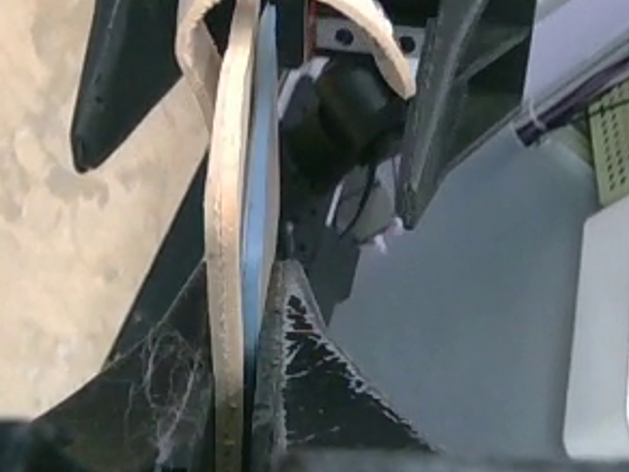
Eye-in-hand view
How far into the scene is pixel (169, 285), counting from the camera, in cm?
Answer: 62.6
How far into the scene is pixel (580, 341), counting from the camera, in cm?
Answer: 86.1
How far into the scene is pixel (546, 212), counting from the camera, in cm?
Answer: 96.0
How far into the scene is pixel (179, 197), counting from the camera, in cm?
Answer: 66.6
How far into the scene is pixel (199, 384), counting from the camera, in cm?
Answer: 9.2
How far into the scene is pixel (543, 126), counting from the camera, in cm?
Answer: 99.6
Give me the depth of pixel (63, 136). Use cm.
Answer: 62.1
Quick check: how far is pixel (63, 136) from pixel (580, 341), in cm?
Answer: 54.5
